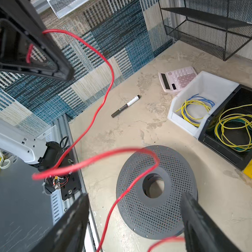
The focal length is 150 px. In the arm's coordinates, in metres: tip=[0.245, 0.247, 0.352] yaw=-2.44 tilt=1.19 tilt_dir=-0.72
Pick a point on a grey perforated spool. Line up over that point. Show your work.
Grey perforated spool: pixel (156, 189)
Where the gripper would land: (183, 237)
Gap right in the image ≈ -0.051 m
Gap up in the image ≈ 0.104 m
Image right, in the arm's axes = (cos(yaw), sin(yaw)) = (cos(-2.44), sin(-2.44)) = (-0.764, -0.645)
Image up, in the arm's axes = (-sin(yaw), cos(yaw)) = (0.645, -0.764)
Move = gap right · image right + gap up · image up = -0.051 · (-0.764, -0.645) + 0.104 · (0.645, -0.764) = (0.106, -0.047) m
Goal = tip + move = (0.245, 0.247) + (0.106, -0.047) = (0.351, 0.200) m
Length of the move = √(0.106² + (-0.047)²) = 0.116 m
Lined up already (within 0.02 m)? 0.116 ≥ 0.02, so no
